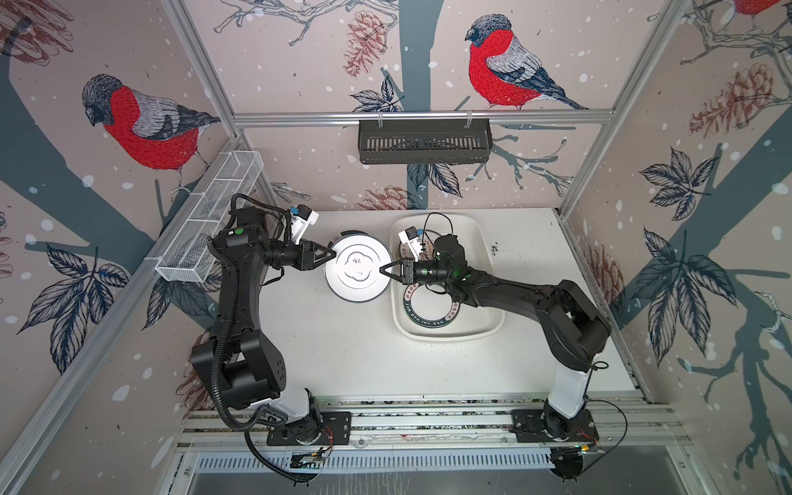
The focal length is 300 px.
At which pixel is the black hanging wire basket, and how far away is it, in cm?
(380, 143), 95.5 cm
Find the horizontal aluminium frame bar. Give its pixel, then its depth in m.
(241, 119), 0.941 m
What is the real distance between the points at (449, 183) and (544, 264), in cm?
46.3
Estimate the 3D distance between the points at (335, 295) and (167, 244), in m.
0.387
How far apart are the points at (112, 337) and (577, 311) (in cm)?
84.0
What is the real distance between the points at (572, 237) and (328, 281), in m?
0.980
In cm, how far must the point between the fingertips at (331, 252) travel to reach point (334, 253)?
2.1
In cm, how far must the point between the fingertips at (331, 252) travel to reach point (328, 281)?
7.5
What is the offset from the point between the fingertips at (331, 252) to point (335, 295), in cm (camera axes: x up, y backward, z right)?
-11.0, 0.2, 0.9
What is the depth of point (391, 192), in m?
1.211
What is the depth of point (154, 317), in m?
0.677
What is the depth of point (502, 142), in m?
1.039
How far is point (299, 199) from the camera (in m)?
1.232
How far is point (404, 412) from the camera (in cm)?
78.3
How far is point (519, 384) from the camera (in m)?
0.821
